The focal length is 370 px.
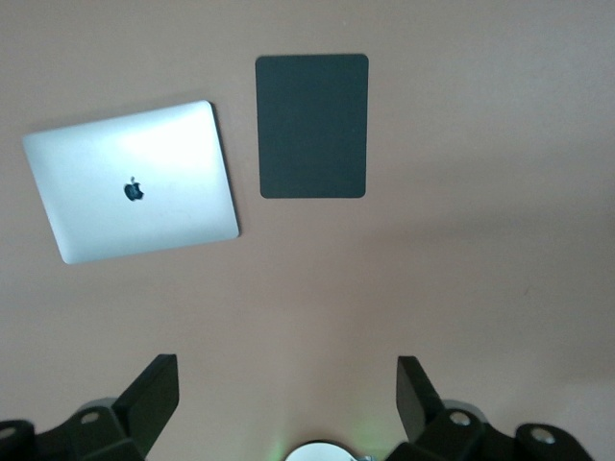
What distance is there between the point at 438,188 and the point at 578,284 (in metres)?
0.29

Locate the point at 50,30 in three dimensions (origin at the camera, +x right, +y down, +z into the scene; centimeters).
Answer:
(-37.8, -29.7, 53.8)

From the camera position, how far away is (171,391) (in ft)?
0.48

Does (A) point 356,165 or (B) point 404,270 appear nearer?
(A) point 356,165

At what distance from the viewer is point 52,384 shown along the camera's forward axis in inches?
26.98

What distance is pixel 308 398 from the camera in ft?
2.21

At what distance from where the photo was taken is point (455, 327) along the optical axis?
2.069ft

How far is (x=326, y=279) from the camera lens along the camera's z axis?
617 millimetres

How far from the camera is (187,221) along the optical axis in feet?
1.94

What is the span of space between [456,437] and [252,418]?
67.6cm

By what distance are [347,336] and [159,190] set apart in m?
0.39

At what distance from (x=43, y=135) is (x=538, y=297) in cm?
83.2

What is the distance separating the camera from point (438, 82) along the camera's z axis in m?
0.54

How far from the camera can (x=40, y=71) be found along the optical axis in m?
0.55

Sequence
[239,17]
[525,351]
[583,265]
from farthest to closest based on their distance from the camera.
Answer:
[525,351] → [583,265] → [239,17]

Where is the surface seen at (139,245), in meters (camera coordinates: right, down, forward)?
(-0.280, 0.018, 0.608)

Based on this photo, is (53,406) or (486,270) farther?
(53,406)

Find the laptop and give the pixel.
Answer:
(133, 182)
